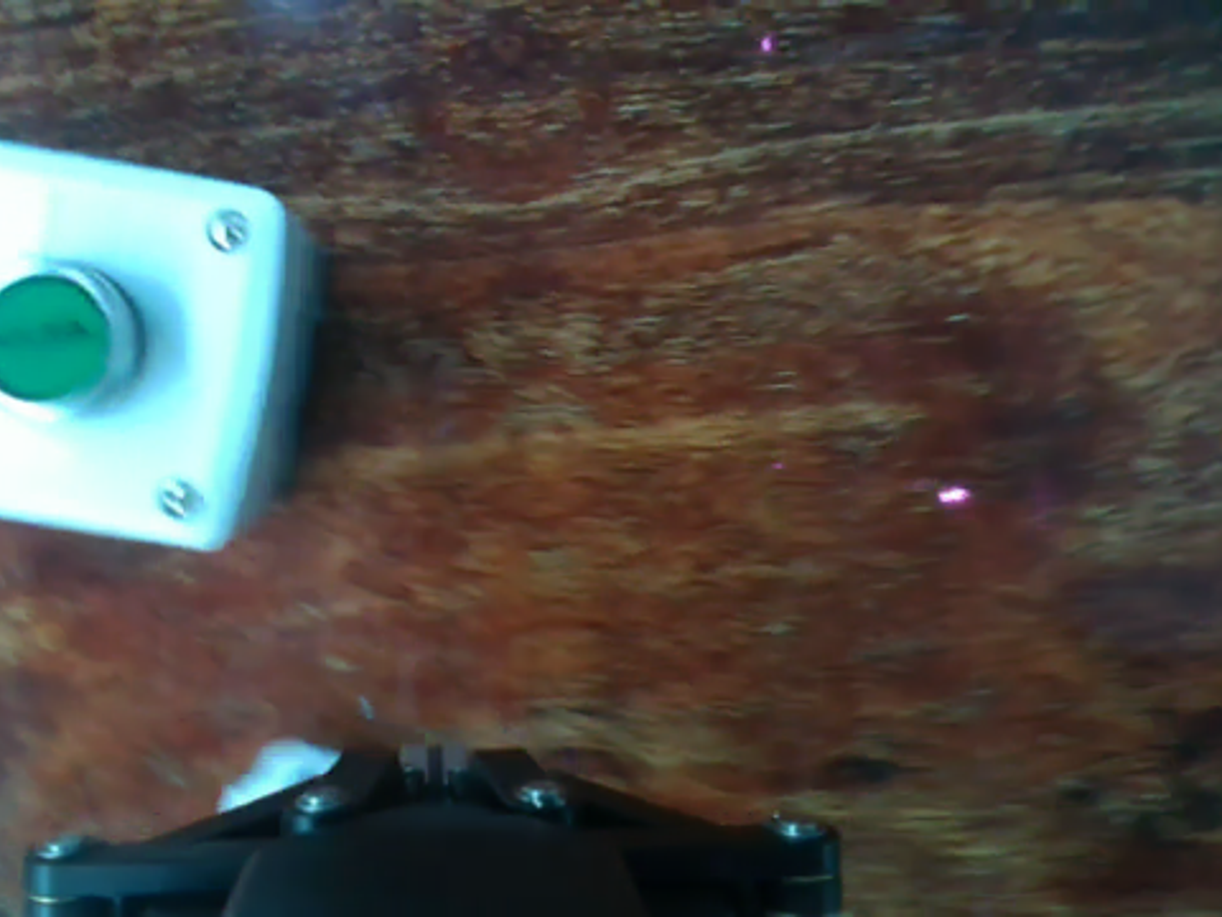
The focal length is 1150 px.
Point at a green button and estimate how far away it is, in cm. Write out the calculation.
Position in the image: (42, 329)
Edges: (43, 276), (43, 401)
Size in the image = 401 - 276 = 125 px
Actual size: about 2.2 cm
Depth = focal length * actual size / size in the image = 1150 * 2.2 / 125 = 20.2 cm
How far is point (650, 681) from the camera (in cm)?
29.3
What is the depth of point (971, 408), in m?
0.288
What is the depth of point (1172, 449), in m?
0.289
